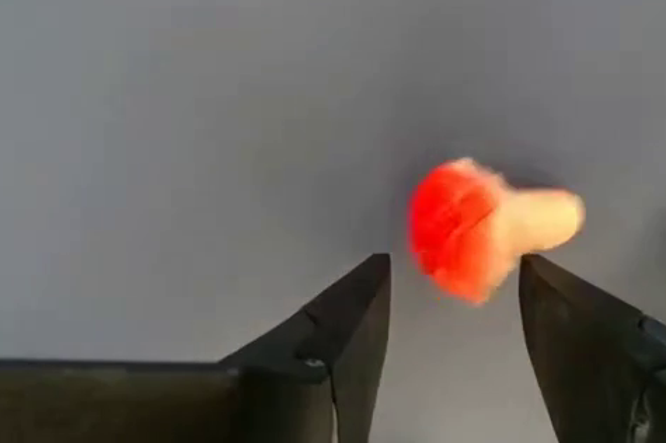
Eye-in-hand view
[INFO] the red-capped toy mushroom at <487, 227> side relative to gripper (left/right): Right
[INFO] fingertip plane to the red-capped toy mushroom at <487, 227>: 0.010 meters
